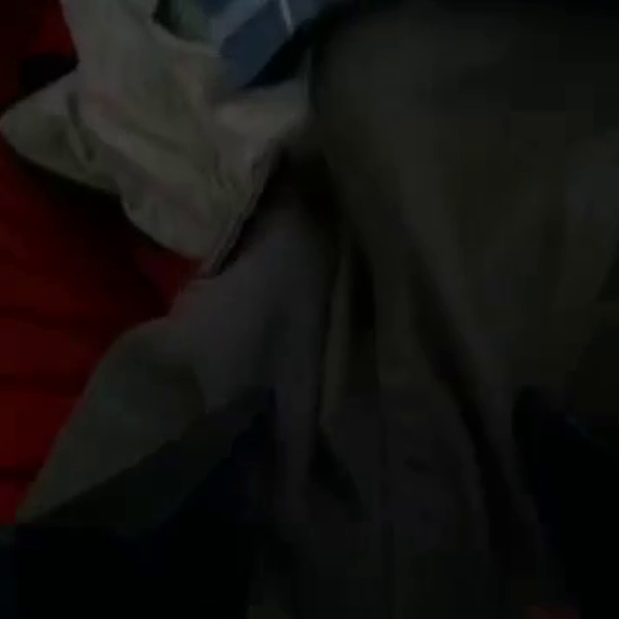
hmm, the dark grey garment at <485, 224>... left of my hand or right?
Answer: right
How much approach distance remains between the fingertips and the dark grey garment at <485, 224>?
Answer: roughly 0.026 meters
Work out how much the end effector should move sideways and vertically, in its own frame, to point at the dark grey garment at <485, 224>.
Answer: right by 0.020 meters, up by 0.031 meters
